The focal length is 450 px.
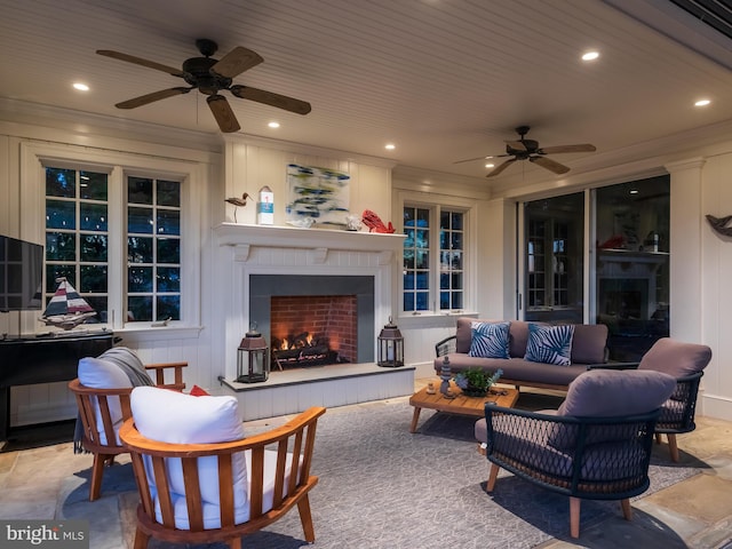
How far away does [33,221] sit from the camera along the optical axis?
3975 mm

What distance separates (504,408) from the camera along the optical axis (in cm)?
254

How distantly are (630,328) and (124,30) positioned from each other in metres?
5.69

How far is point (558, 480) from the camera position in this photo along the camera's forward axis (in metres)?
2.33

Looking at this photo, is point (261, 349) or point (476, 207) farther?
point (476, 207)

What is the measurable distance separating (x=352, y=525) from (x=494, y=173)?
3.58 m

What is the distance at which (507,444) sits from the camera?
2594 mm

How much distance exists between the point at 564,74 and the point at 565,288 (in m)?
3.51

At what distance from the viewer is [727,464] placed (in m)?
3.22

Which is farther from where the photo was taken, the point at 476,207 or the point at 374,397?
the point at 476,207

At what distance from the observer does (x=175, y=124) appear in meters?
4.38

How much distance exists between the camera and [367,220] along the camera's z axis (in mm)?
5293

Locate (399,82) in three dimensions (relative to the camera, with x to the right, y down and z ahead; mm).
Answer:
(260, -1478, 3447)

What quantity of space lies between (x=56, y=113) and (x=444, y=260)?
4809 millimetres

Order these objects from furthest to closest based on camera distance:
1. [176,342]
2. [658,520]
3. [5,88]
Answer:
[176,342], [5,88], [658,520]

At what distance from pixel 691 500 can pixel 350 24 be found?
138 inches

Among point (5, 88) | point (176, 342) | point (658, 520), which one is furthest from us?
point (176, 342)

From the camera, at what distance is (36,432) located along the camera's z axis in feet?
12.7

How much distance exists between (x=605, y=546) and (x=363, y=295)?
3589 millimetres

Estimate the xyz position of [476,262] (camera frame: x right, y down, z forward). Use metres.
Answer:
(1.64, -0.18, 6.66)

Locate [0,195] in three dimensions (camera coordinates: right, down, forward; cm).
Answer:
(-315, -68, 385)

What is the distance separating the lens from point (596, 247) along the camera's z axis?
562 centimetres

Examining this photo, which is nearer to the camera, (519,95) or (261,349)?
(519,95)
